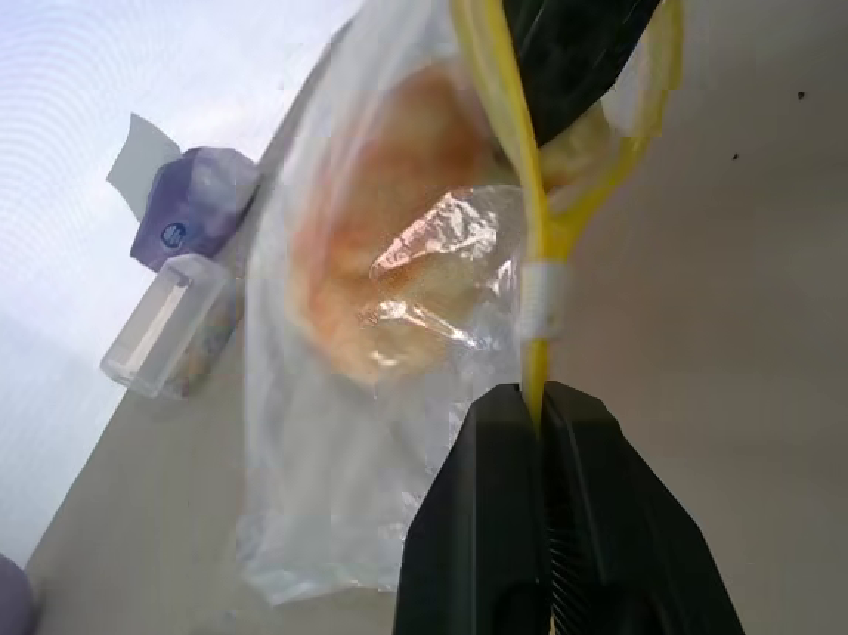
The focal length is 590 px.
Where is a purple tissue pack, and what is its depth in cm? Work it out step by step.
Position in the image: (201, 191)
Endpoints: (150, 196), (238, 225)
Span in the image = sqrt((238 - 150)**2 + (225 - 196)**2) = 93 px
True span ~ 9.5 cm
Distance = focal length * true span / span in the image = 590 * 9.5 / 93 = 60.3 cm
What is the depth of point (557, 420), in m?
0.079
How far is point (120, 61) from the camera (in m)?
0.743
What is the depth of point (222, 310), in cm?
42.6
